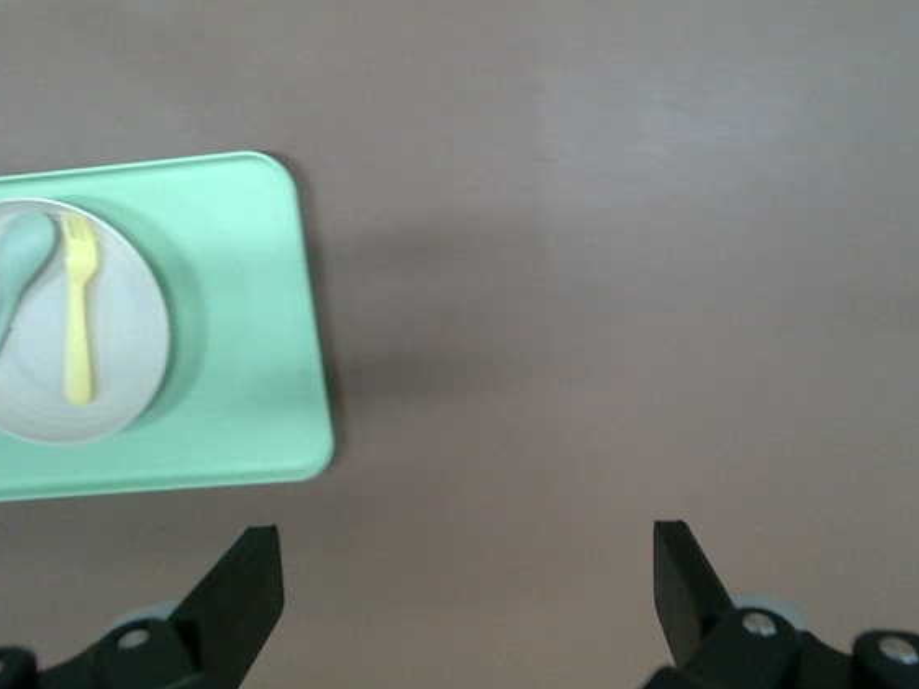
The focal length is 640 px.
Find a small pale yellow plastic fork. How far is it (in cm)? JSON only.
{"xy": [77, 234], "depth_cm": 48.8}
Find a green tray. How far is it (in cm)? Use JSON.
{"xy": [238, 414], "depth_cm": 51.6}
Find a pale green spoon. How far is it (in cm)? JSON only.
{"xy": [31, 234], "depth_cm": 48.6}
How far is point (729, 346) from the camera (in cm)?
49.2
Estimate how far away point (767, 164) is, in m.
0.466
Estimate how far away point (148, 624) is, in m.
0.108
